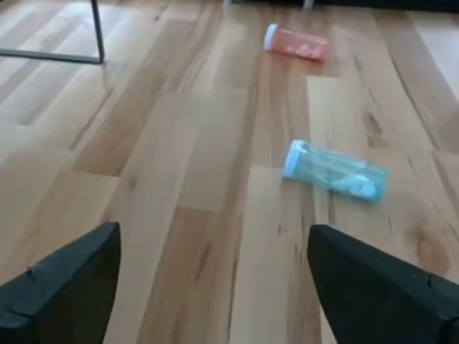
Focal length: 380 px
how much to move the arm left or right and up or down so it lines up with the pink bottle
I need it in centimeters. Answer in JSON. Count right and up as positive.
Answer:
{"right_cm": 10.8, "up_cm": 4.9}
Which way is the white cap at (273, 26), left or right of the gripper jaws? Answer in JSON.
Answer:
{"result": "right"}
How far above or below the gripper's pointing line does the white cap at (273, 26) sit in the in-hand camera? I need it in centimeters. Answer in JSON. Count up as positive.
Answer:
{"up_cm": 6.7}
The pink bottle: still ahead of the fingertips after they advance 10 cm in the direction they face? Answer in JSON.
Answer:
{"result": true}
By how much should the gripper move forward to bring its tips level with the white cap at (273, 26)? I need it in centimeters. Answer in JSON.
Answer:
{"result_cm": 32.4}
